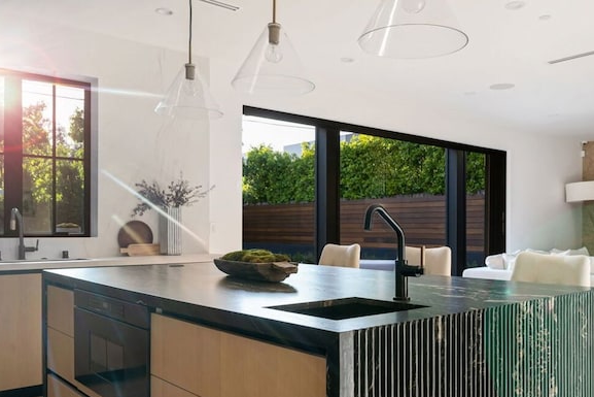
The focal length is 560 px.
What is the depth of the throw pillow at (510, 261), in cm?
608.6
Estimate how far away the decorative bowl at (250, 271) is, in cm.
214.5
